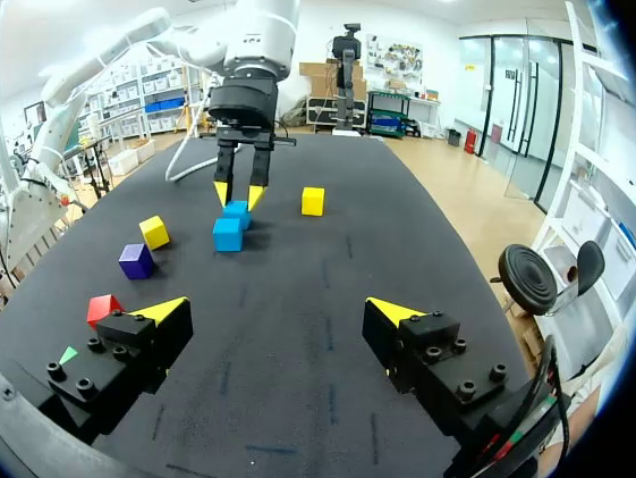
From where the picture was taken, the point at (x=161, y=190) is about 38.7cm away.
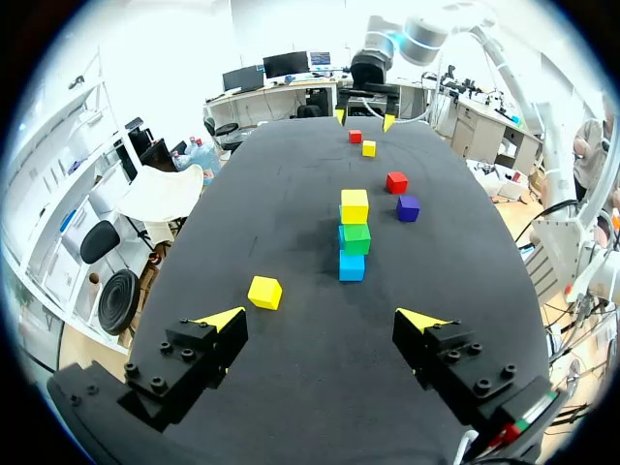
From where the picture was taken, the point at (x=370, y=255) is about 28.7cm away.
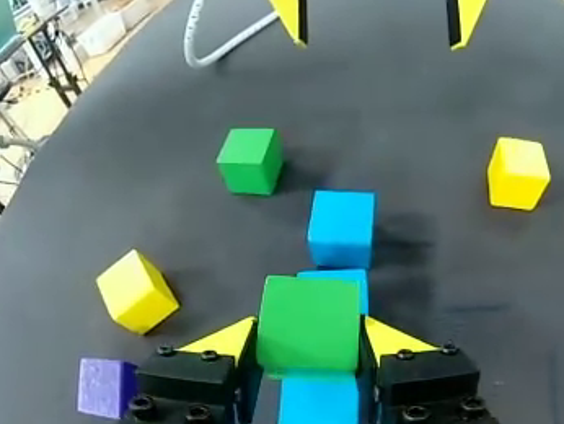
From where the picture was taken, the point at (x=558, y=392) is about 11.1cm away.
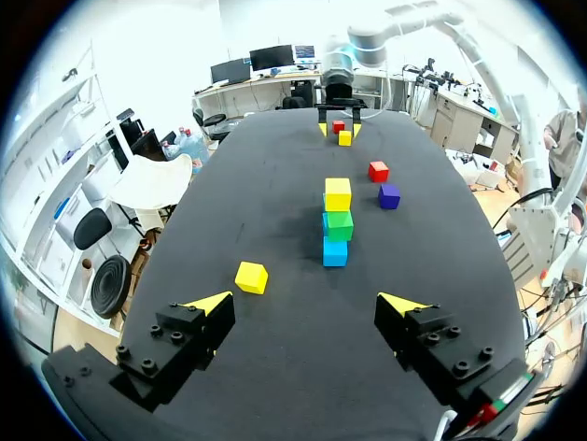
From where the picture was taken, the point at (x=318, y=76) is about 185.4cm away.
